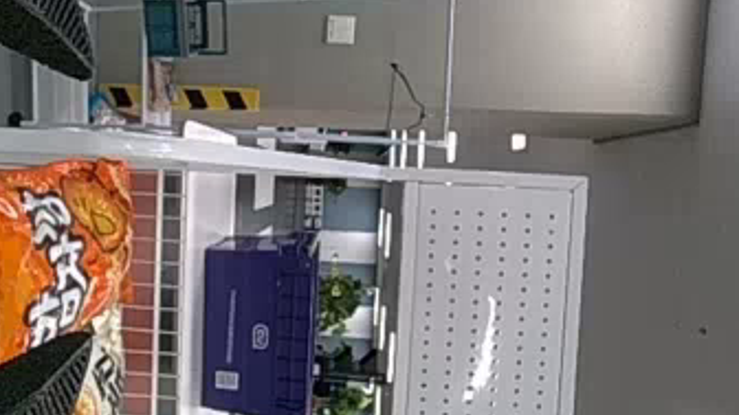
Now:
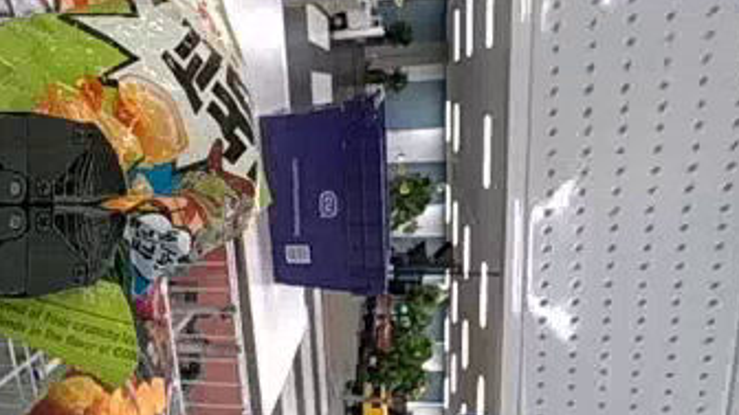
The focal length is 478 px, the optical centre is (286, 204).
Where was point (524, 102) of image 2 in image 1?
[406, 346]
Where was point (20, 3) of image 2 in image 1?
[68, 295]
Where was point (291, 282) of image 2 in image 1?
[217, 407]
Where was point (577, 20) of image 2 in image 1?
[441, 297]
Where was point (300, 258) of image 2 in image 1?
[228, 384]
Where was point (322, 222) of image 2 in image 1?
[252, 353]
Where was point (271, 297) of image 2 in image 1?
out of view
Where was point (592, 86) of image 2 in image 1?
[450, 342]
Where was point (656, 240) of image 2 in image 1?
out of view
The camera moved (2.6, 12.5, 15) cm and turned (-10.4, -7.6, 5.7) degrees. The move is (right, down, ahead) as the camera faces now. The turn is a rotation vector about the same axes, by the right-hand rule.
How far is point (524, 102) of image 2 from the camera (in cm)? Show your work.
Match in image 1: (406, 346)
Lens distortion: small
Without the rotation = (406, 346) rotated by (10.4, 7.6, -5.7) degrees = (480, 244)
Disparity in y = 244 − 102 = 142 px
Pixels from centre = 244 − 204 = 40 px
Depth = (focal length × move down − pixels from centre × move ahead) / disparity = (478 × 12.5 − 40 × 15) / 142 = (5975 − 600) / 142 = 5375 / 142 = 37.9 cm
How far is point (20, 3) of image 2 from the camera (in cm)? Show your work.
Match in image 1: (68, 295)
Lens distortion: small
Without the rotation = (68, 295) rotated by (10.4, 7.6, -5.7) degrees = (149, 222)
Disparity in y = 222 − 3 = 219 px
Pixels from centre = 222 − 204 = 18 px
Depth = (focal length × move down − pixels from centre × move ahead) / disparity = (478 × 12.5 − 18 × 15) / 219 = (5975 − 270) / 219 = 5705 / 219 = 26.1 cm
